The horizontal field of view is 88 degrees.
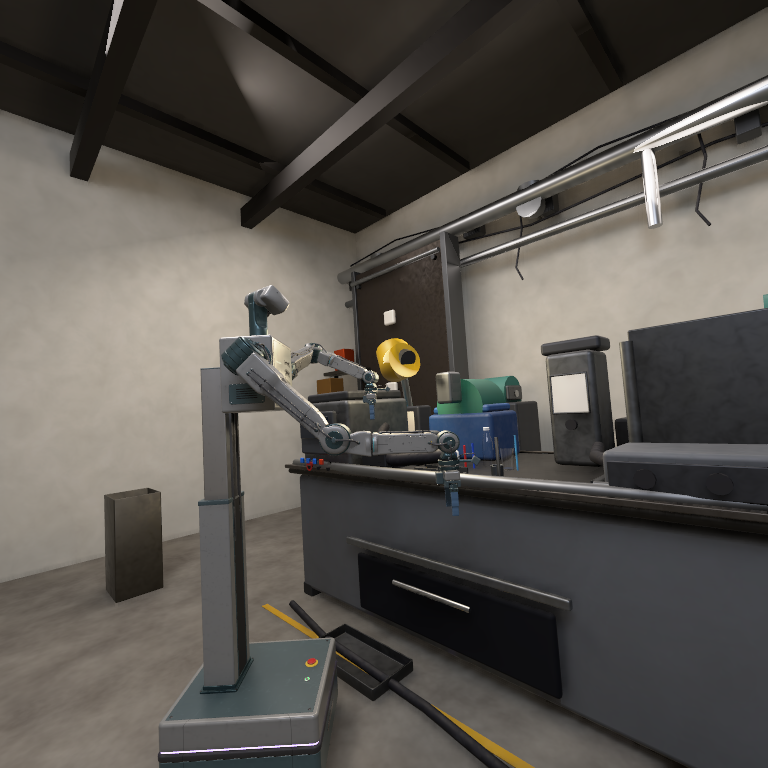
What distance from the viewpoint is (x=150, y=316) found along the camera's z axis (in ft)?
13.687

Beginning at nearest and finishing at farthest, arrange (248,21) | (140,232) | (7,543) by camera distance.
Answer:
(248,21)
(7,543)
(140,232)

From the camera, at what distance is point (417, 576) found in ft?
6.227

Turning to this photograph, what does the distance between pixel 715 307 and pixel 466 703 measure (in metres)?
3.421

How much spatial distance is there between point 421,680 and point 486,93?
4.489 m

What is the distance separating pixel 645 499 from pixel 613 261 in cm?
320.1

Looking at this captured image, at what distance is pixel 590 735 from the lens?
141.7cm

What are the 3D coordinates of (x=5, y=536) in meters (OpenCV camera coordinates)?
(-3.121, 1.258, 3.266)

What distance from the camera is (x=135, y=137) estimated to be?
12.883ft

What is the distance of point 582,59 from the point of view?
334.9cm

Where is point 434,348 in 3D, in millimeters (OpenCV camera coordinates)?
(578, -407, 4536)

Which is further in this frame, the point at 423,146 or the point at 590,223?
the point at 423,146

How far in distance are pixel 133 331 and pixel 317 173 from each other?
2468mm

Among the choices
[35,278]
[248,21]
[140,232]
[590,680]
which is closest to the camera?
[590,680]

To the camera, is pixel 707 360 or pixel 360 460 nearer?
pixel 707 360

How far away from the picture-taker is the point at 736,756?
112.7 centimetres

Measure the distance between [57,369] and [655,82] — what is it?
5924 millimetres

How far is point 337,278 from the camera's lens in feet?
19.750

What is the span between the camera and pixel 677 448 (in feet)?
4.279

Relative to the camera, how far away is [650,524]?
4.191 feet

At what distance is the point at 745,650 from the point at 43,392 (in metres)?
4.746

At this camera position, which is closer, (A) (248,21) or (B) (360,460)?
(B) (360,460)

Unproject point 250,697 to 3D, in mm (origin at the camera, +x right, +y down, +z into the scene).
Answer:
(-455, 1068, 1350)
